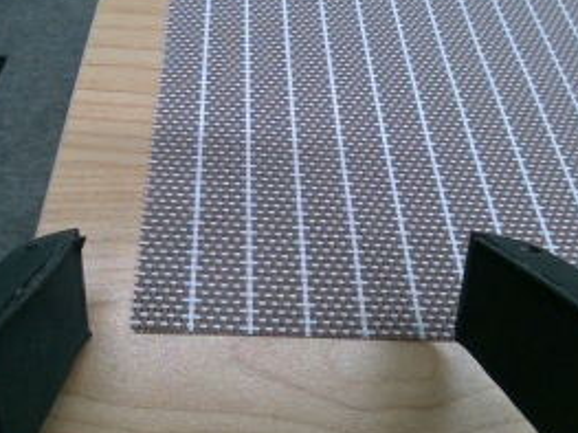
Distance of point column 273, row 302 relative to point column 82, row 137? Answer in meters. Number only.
0.066
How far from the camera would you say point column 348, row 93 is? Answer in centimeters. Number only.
14.5
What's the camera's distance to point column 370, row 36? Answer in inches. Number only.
6.3
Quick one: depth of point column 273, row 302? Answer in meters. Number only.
0.106
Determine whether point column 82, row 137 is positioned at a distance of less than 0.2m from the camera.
Yes.
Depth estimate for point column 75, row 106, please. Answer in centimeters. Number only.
12.5
